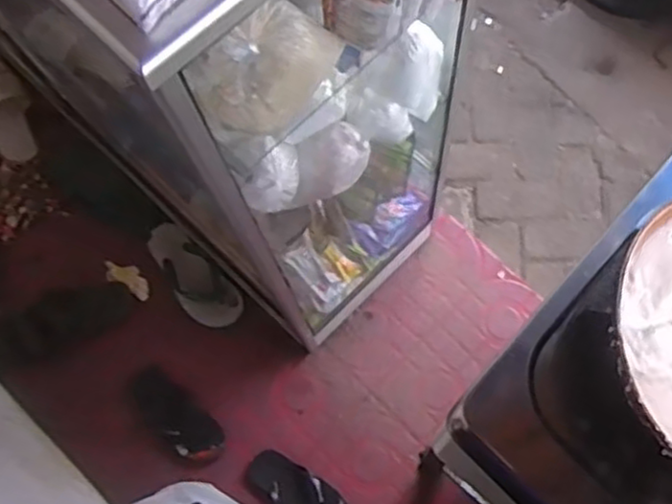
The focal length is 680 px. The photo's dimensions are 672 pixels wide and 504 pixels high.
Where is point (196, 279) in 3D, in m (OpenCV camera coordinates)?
(-0.267, 0.057, 1.378)

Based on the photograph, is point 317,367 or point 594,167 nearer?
point 317,367

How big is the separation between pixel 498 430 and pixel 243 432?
820 millimetres

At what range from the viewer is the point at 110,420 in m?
1.31

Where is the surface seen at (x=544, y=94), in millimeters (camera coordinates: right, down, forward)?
(507, -378, 1623)

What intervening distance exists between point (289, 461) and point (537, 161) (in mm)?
867

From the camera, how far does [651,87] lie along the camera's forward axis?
154.0cm

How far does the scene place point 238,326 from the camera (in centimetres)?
136.8

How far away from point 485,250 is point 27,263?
0.93m

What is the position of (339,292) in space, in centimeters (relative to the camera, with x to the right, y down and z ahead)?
(1.1, 7.7, 126.6)

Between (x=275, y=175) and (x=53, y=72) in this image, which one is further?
(x=53, y=72)

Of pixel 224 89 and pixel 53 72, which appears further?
pixel 53 72

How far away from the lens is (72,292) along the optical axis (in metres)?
1.42

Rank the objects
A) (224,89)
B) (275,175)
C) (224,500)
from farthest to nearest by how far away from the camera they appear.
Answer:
(224,500)
(275,175)
(224,89)

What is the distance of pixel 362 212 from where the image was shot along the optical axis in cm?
101.7

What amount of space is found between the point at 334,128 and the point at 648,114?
0.99m

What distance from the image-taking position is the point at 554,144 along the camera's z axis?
156.9 cm

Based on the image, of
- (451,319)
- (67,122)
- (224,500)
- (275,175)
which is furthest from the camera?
(67,122)

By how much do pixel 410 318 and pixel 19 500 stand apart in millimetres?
727

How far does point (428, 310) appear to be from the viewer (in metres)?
1.35

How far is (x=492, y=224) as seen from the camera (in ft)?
4.92

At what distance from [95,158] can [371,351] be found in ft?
2.25

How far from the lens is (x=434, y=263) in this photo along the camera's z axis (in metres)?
1.39
